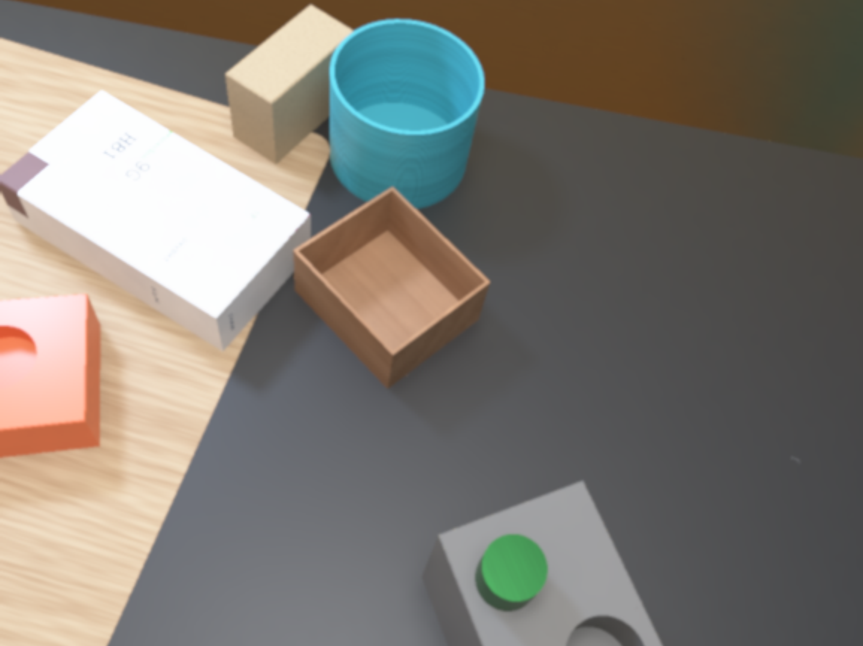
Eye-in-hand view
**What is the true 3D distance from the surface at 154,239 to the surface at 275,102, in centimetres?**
9

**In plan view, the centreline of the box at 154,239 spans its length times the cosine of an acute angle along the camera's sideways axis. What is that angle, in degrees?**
32

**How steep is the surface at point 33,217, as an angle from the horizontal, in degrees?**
90

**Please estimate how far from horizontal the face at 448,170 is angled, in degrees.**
89

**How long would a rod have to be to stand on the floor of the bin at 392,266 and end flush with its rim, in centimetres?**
4

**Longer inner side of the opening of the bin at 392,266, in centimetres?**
7

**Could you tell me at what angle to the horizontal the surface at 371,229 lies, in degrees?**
90

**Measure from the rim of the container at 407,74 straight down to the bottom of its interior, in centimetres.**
6

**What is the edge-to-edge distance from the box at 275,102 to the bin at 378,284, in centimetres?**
7

